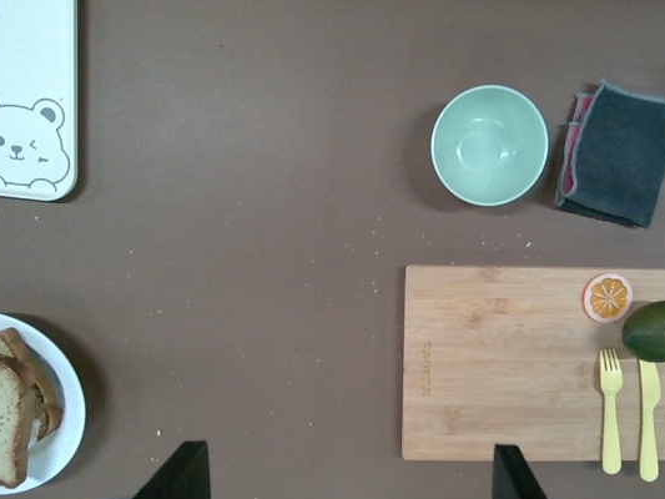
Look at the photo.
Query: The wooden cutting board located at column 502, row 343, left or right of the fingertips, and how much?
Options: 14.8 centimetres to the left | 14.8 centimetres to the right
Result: 14.8 centimetres to the right
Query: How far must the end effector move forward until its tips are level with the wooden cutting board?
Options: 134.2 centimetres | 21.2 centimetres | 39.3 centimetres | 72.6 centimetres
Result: 39.3 centimetres
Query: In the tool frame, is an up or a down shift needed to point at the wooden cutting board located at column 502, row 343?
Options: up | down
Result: down
